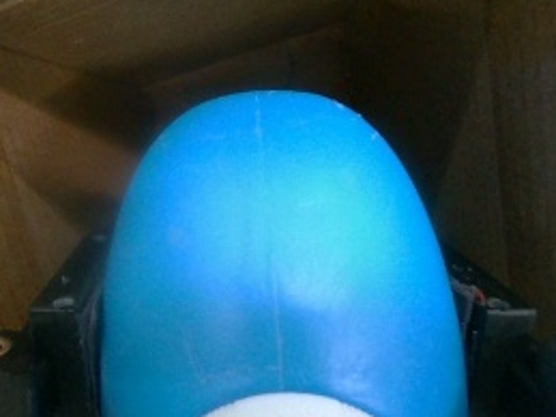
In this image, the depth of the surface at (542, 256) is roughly 7.5 centimeters.
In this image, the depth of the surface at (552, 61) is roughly 7.2 centimeters.
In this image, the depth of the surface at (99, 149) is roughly 13.6 centimeters.
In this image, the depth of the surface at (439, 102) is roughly 11.9 centimeters.
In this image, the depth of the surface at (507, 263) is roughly 8.7 centimeters.
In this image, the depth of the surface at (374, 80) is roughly 17.1 centimeters.
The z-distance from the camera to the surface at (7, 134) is 8.7 centimeters.
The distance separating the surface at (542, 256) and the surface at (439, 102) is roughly 5.5 centimeters.
